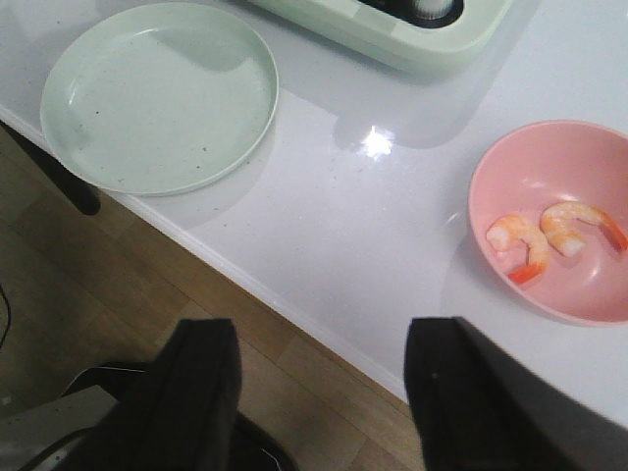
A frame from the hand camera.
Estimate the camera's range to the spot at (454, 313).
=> 333 mm
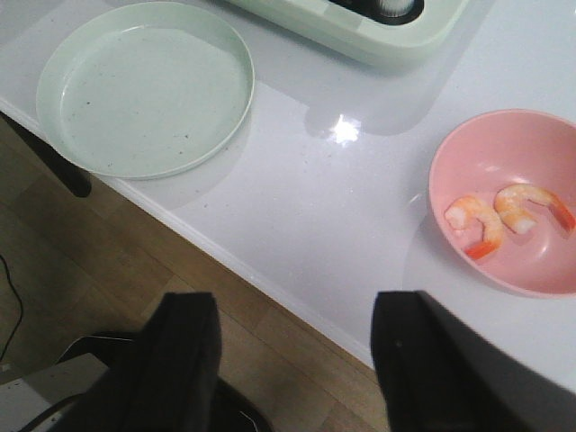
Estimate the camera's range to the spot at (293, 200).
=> 363 mm
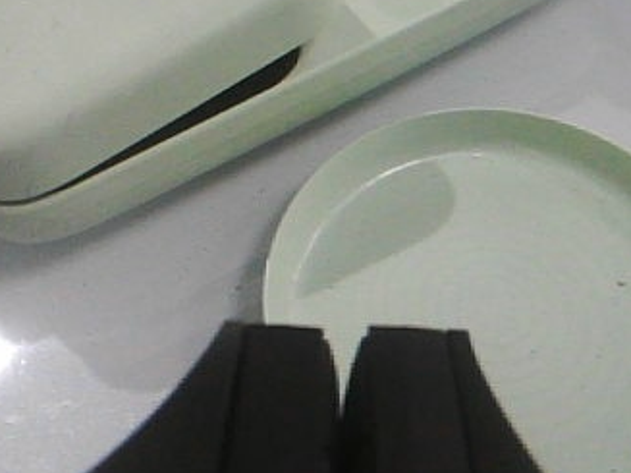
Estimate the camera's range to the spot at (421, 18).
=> 397 mm
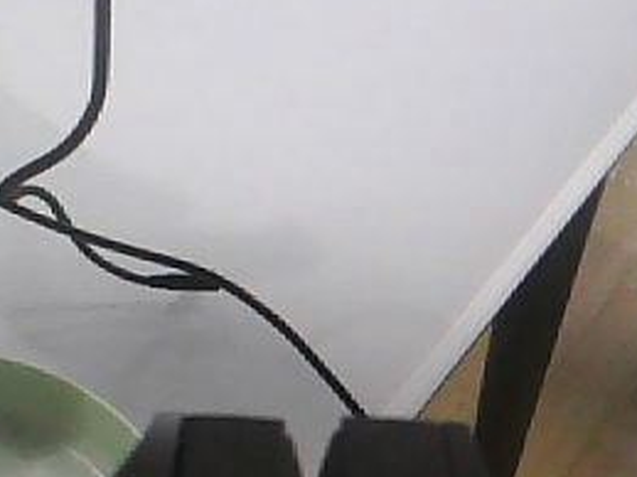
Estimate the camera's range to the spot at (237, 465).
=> 102 mm
